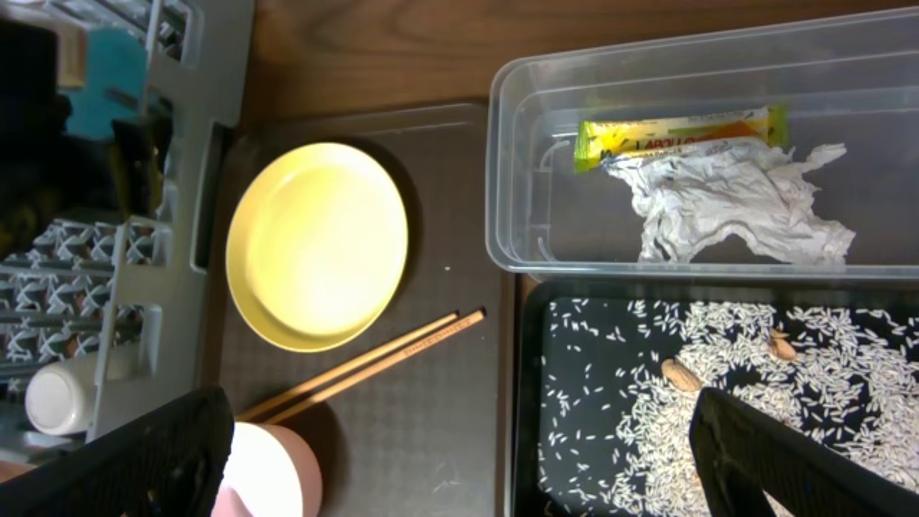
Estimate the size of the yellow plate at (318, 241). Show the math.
Real size ≈ 18.4 cm
Edges: (317, 144), (317, 351)
Size in pixels = 351 - 144 = 207 px
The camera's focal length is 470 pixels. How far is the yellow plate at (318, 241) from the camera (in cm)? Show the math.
Depth = focal length * real size / size in pixels = 470 * 18.4 / 207 = 41.8 cm
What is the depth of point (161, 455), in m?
0.074
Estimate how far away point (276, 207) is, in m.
0.442
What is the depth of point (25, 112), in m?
0.263
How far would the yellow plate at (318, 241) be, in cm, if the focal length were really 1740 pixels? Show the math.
Depth = focal length * real size / size in pixels = 1740 * 18.4 / 207 = 154.7 cm
